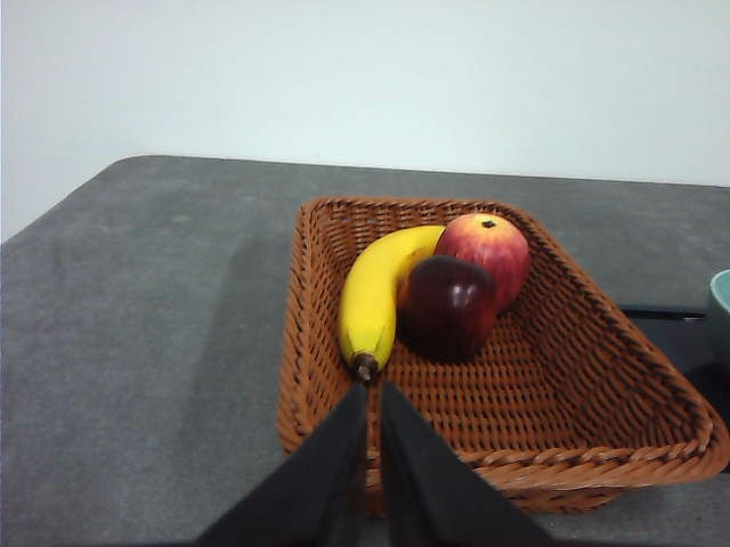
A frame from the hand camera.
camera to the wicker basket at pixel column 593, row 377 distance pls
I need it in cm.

Approximately 29.3 cm.

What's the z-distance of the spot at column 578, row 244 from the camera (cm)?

I'd say 54.8 cm.

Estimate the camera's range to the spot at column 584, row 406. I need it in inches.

11.4 in from the camera.

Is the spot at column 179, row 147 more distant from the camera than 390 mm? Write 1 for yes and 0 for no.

1

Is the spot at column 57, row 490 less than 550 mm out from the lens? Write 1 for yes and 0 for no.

1

